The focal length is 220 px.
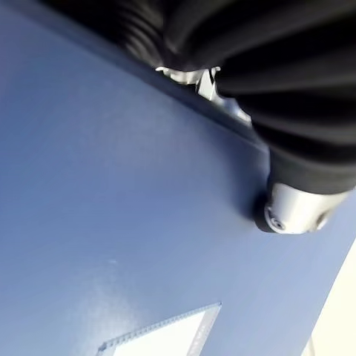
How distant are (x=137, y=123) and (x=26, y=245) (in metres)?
0.048

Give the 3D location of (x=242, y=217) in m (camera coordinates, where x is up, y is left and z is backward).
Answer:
(-0.018, -0.029, -0.101)

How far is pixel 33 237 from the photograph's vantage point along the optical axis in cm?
6.3

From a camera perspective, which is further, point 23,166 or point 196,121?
point 196,121

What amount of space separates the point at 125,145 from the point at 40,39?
1.26 inches

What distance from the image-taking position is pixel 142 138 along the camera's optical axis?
0.071 metres

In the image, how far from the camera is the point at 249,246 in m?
0.108

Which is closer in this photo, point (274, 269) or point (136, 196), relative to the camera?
point (136, 196)

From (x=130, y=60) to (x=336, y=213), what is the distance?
0.491 feet

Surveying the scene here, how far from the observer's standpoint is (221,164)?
3.50 inches

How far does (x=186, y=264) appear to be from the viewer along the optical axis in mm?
91

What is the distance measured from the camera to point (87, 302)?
2.89 inches

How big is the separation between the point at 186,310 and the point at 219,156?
0.068m

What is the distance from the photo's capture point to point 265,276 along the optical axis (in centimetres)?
12.4

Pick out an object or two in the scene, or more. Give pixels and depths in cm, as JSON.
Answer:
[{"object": "cover", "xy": [75, 193], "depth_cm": 6.5}]

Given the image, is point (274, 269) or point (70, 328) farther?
point (274, 269)

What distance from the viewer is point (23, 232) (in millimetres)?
61

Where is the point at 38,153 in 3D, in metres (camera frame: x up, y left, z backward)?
(0.006, 0.037, -0.058)
